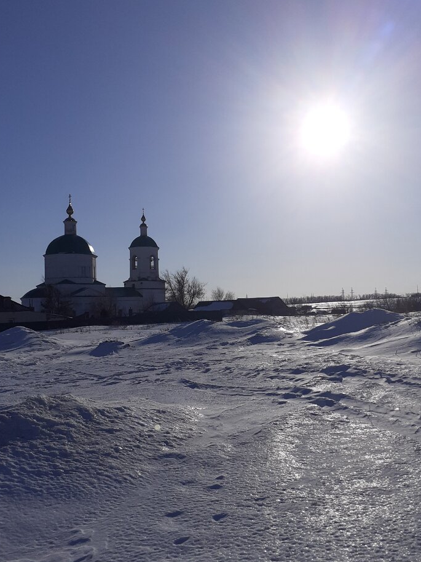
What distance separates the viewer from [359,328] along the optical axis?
1841cm

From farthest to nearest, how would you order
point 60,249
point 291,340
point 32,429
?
point 60,249
point 291,340
point 32,429

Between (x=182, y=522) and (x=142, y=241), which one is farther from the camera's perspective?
(x=142, y=241)

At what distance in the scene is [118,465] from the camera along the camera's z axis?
5460 millimetres

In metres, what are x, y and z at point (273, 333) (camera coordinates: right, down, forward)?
(2.38, 1.98, 19.40)

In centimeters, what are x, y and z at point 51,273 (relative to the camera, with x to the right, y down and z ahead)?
(-1612, -69, 5327)

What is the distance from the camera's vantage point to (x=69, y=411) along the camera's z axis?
669cm

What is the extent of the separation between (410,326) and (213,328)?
8.46 m

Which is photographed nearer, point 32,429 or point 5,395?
point 32,429

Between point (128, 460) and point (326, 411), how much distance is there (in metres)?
3.14

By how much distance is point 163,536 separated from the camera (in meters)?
3.87

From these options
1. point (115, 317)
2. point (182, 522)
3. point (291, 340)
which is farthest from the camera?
point (115, 317)

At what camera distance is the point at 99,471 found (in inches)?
209

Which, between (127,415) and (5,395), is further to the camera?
(5,395)

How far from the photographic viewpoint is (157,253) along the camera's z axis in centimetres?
5915

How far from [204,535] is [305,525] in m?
0.74

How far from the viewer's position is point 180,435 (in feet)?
21.4

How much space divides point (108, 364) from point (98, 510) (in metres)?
10.8

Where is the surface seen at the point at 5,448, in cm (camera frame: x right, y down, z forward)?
(-221, 182, 573)

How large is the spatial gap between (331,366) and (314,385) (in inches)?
75.1

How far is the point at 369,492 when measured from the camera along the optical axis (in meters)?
4.31

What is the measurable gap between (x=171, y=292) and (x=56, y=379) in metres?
54.0

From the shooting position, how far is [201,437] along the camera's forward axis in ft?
21.3
